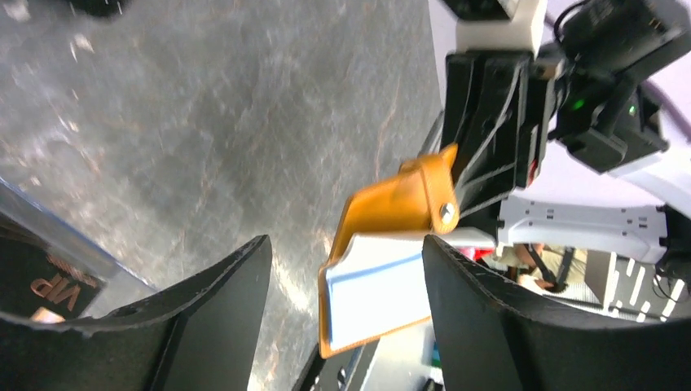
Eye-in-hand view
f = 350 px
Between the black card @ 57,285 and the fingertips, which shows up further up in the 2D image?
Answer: the fingertips
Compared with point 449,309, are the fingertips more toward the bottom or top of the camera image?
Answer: top
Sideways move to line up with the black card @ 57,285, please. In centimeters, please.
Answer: left by 13 centimetres
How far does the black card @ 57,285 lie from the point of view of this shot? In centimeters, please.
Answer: 16 centimetres
